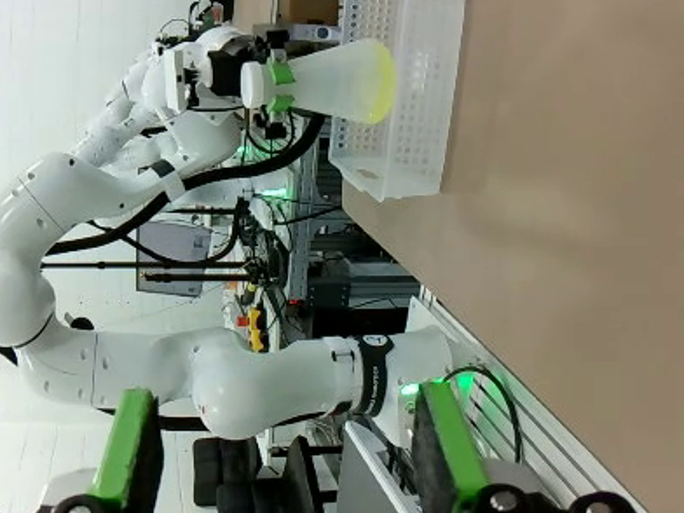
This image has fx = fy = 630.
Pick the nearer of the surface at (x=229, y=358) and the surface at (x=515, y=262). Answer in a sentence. Out of the surface at (x=229, y=358) and the surface at (x=515, y=262), closest to the camera is the surface at (x=515, y=262).
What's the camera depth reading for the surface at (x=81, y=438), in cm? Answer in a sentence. From the look of it, the surface at (x=81, y=438) is 342.7 centimetres from the camera.
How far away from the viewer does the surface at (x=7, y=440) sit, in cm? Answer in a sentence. The camera sees the surface at (x=7, y=440) at a depth of 324.5 centimetres.
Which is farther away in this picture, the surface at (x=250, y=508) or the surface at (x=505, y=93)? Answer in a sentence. Comparing the surface at (x=250, y=508) with the surface at (x=505, y=93), the object at greater depth is the surface at (x=250, y=508).
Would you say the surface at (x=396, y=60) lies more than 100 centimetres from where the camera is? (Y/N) N
